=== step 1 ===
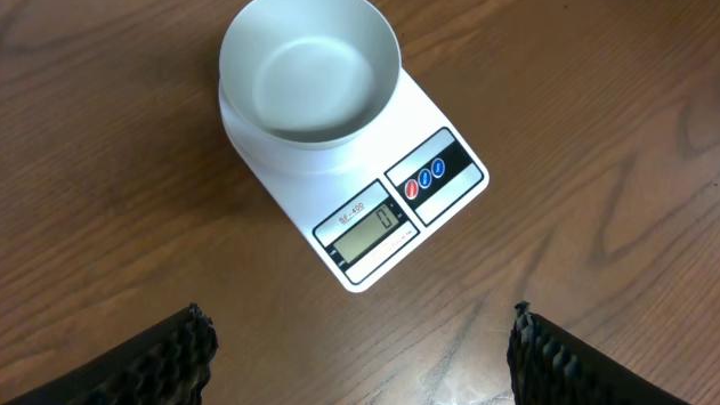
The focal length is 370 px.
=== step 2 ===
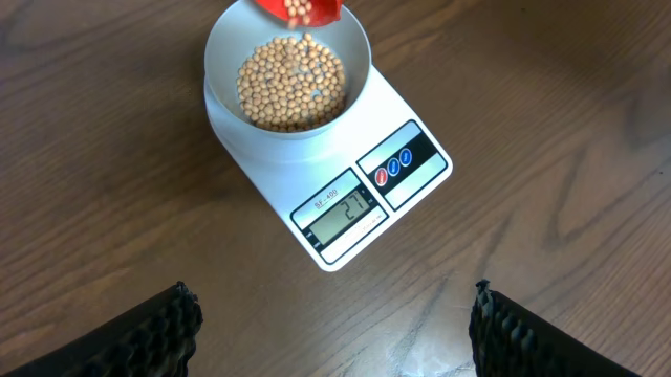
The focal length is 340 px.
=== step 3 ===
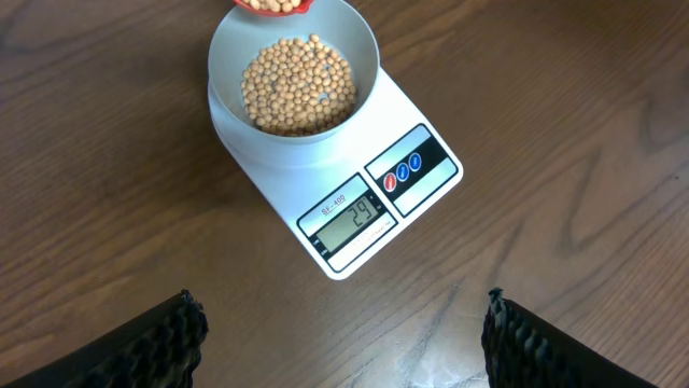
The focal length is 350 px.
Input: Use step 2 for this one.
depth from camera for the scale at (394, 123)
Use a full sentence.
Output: The scale at (394, 123) lies at roughly 31 cm from the camera.
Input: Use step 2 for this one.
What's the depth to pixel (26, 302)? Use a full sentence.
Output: From where the picture was taken, pixel (26, 302) is about 28 cm away.
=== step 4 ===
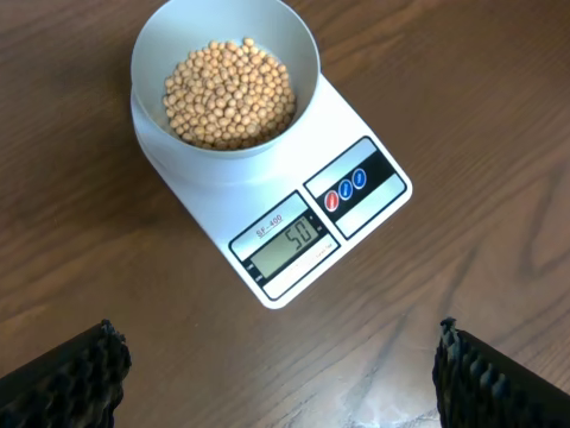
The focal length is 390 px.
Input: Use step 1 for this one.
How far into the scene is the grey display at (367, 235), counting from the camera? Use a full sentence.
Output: From the lens, the grey display at (367, 235) is about 29 cm away.
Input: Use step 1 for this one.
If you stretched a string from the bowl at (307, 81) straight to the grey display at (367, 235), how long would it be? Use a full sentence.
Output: The bowl at (307, 81) and the grey display at (367, 235) are 13 cm apart.
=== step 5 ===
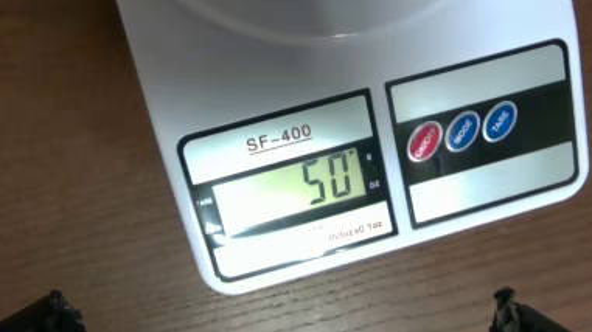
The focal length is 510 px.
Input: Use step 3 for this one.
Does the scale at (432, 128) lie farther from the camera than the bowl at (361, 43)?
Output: Yes
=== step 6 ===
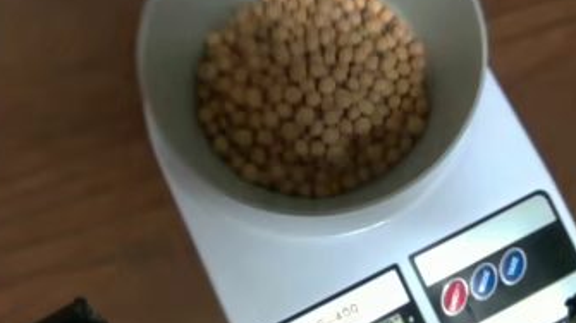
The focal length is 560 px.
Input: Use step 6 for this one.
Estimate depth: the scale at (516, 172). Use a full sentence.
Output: The camera is separated from the scale at (516, 172) by 24 cm.
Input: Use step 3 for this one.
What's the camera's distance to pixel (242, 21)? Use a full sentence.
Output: Seen from the camera, pixel (242, 21) lies at a depth of 26 cm.
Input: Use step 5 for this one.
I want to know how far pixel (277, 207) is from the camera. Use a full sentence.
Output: The camera is separated from pixel (277, 207) by 18 cm.
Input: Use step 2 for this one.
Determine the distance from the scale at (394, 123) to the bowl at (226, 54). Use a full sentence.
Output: From the scale at (394, 123) to the bowl at (226, 54) it is 15 cm.
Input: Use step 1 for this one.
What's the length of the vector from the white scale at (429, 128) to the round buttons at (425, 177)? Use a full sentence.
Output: The actual distance between the white scale at (429, 128) and the round buttons at (425, 177) is close to 4 cm.
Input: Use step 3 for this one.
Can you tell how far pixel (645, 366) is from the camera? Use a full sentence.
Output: The depth of pixel (645, 366) is 30 cm.
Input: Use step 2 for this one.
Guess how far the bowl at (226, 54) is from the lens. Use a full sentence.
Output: The bowl at (226, 54) has a depth from the camera of 26 cm.
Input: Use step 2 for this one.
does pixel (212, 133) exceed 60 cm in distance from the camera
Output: No
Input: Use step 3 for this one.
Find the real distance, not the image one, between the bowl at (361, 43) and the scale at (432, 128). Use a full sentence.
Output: Taking depth into account, the bowl at (361, 43) and the scale at (432, 128) are 10 cm apart.
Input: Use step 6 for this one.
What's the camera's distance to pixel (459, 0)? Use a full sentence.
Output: Pixel (459, 0) lies at roughly 19 cm from the camera.
